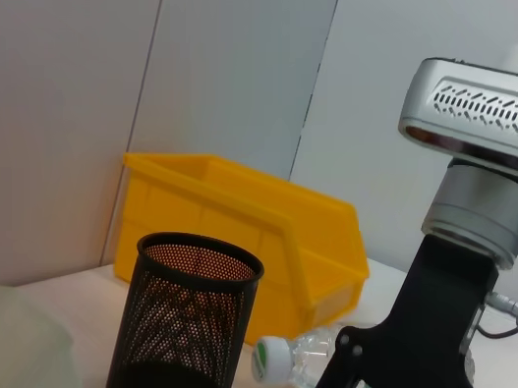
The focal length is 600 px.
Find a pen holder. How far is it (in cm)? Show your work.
Pixel: (183, 319)
Edge pixels: (125, 305), (245, 331)
Size in pixels = sqrt((245 - 125)**2 + (331 - 305)**2) = 123 px
Physical size ~ 7.5 cm
Depth = focal length * physical size / size in pixels = 600 * 7.5 / 123 = 36.6 cm
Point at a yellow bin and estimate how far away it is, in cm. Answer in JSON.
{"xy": [276, 232], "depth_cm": 48.1}
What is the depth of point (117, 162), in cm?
57.3
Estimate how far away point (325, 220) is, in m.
0.60
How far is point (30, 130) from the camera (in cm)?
47.3
